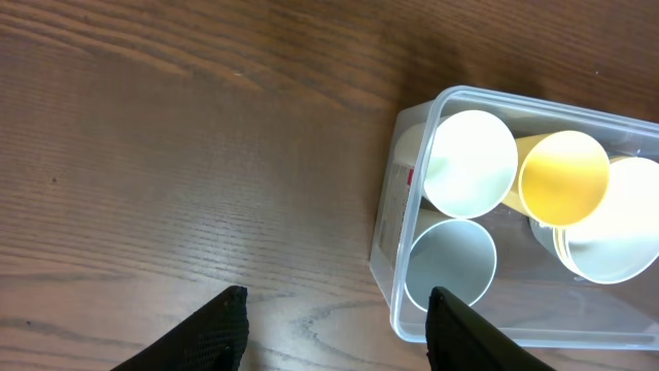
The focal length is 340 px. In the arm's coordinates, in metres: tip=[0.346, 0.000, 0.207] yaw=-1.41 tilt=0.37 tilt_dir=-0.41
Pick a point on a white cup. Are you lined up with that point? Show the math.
White cup: pixel (454, 250)
Going straight down, the gripper lands at: (283, 187)
Offset right in the picture: about 0.143 m
Offset up in the picture: about -0.051 m
Picture right, in the arm's axes = (cos(yaw), sin(yaw)) = (cos(-1.41), sin(-1.41)) = (0.160, -0.987)
Picture up, in the arm's axes = (-sin(yaw), cos(yaw)) = (0.987, 0.160)
Move = offset right * picture right + offset up * picture up = 0.143 * (0.160, -0.987) + (-0.051) * (0.987, 0.160) = (-0.027, -0.149) m
Goal = tip + move = (0.346, 0.000) + (-0.027, -0.149) = (0.319, -0.149) m
Distance to move = sqrt((-0.027)^2 + (-0.149)^2) = 0.151 m
Lined up (within 0.02 m)? 0.151 >= 0.02, so no
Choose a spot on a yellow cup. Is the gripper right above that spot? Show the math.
Yellow cup: pixel (559, 189)
Going straight down, the gripper lands at: (283, 187)
Offset right in the picture: about 0.226 m
Offset up in the picture: about 0.004 m
Picture right, in the arm's axes = (cos(yaw), sin(yaw)) = (cos(-1.41), sin(-1.41)) = (0.160, -0.987)
Picture up, in the arm's axes = (-sin(yaw), cos(yaw)) = (0.987, 0.160)
Move = offset right * picture right + offset up * picture up = 0.226 * (0.160, -0.987) + 0.004 * (0.987, 0.160) = (0.040, -0.222) m
Goal = tip + move = (0.346, 0.000) + (0.040, -0.222) = (0.386, -0.222) m
Distance to move = sqrt(0.040^2 + (-0.222)^2) = 0.226 m
Lined up (within 0.02 m)? 0.226 >= 0.02, so no
